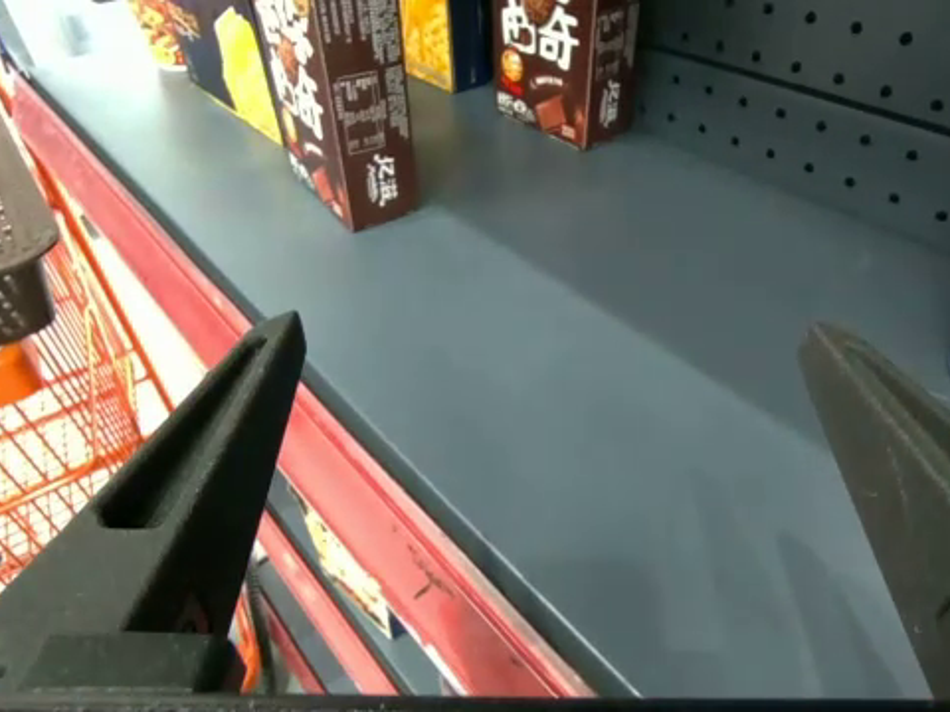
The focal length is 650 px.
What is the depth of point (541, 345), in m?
0.294
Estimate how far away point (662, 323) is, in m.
0.304
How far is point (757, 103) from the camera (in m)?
0.379
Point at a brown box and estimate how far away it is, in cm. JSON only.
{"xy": [563, 38], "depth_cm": 38.8}
